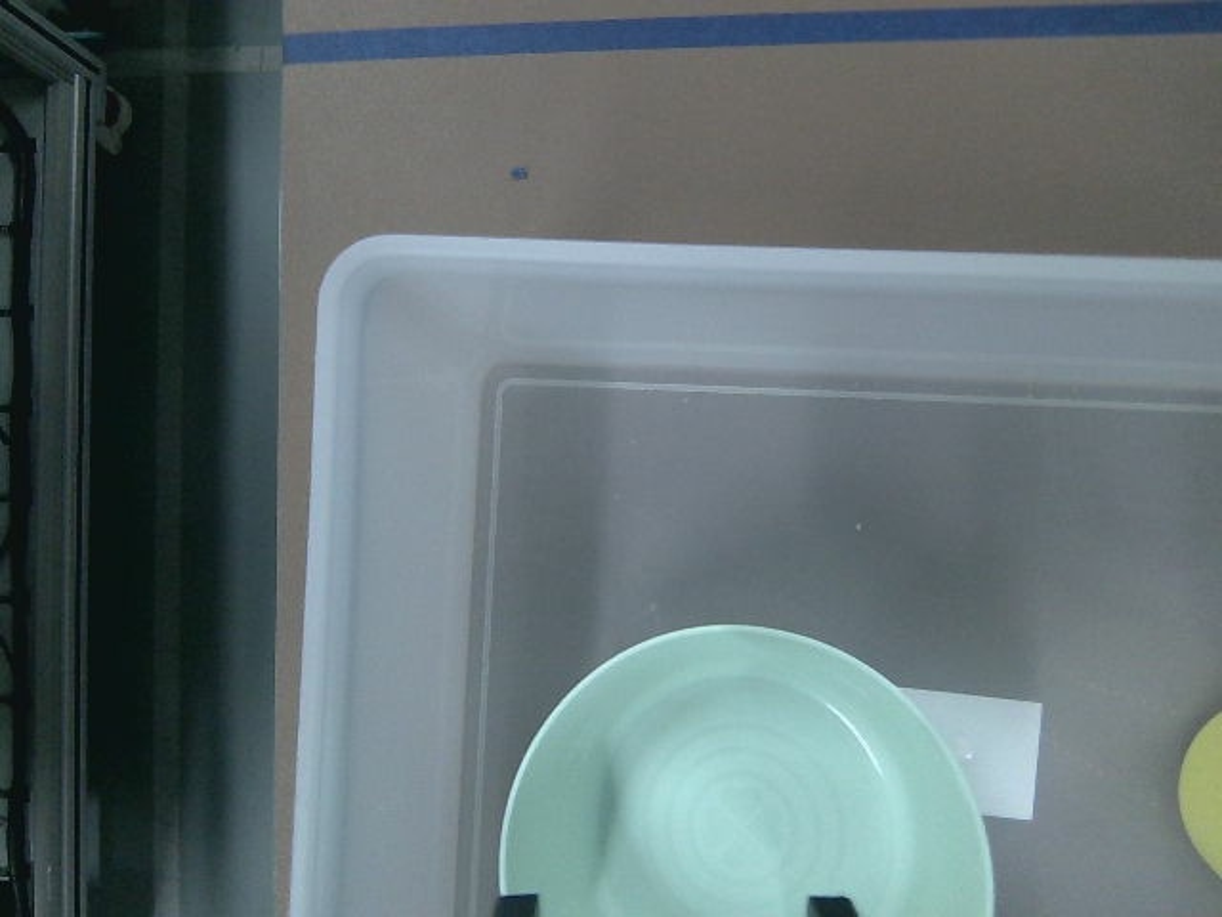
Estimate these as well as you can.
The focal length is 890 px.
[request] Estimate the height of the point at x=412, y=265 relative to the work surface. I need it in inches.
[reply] 3.9 inches
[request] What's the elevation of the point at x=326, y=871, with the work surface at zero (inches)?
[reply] 3.4 inches
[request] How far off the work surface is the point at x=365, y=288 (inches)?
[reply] 3.9 inches
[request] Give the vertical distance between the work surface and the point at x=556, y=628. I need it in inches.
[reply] 0.0 inches
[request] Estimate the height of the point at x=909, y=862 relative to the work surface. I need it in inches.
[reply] 0.8 inches
